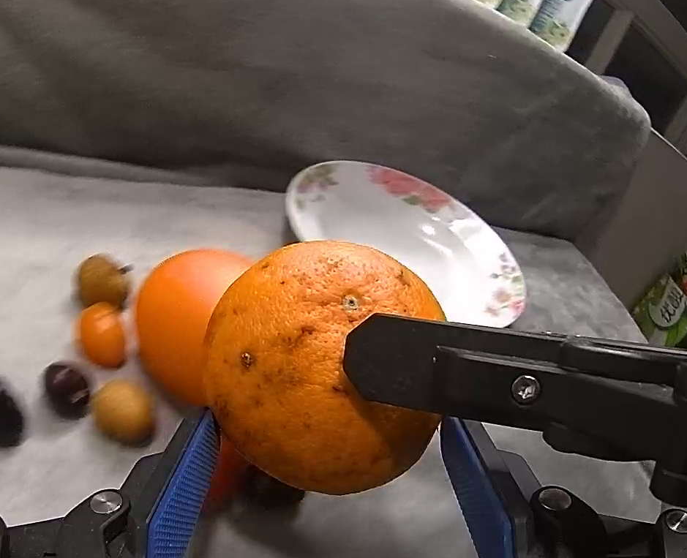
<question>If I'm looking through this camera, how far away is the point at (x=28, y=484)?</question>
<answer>12.6 centimeters.</answer>
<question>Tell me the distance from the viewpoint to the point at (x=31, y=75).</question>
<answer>21.3 centimeters.</answer>
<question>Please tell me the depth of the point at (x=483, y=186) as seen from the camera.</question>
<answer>40.7 centimeters.</answer>
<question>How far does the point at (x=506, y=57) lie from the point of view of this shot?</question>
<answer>31.6 centimeters.</answer>
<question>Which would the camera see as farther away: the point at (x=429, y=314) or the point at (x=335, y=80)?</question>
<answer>The point at (x=335, y=80).</answer>
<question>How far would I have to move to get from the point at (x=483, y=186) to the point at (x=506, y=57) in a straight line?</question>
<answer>12.9 centimeters.</answer>
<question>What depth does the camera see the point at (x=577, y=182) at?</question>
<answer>43.5 centimeters.</answer>
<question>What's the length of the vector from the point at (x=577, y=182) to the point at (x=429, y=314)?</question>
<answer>40.9 centimeters.</answer>
